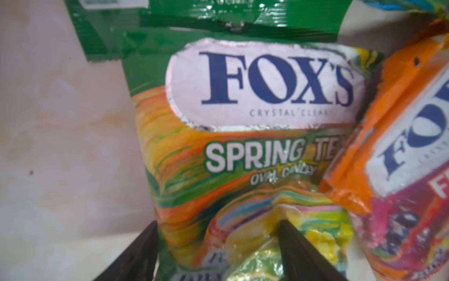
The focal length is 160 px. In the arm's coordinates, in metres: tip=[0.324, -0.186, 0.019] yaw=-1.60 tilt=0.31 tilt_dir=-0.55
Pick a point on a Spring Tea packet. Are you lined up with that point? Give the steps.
Spring Tea packet: at (242, 158)
Where the gripper would land: (217, 231)
Error right in the picture ≈ 0.007 m
Error up in the picture ≈ 0.049 m
Picture right, in the arm's axes = (cos(yaw), sin(yaw)) = (cos(-1.60), sin(-1.60)) = (-0.029, -1.000)
Picture up, in the arm's axes = (-sin(yaw), cos(yaw)) = (1.000, -0.029)
Move = error right * picture right + error up * picture up = 0.007 * (-0.029, -1.000) + 0.049 * (1.000, -0.029) = (0.049, -0.008) m
New position = tip + move = (0.324, -0.186) + (0.049, -0.008) = (0.373, -0.194) m
Distance to move = sqrt(0.049^2 + (-0.008)^2) = 0.050 m
Lined up (within 0.02 m)? 0.050 >= 0.02, so no
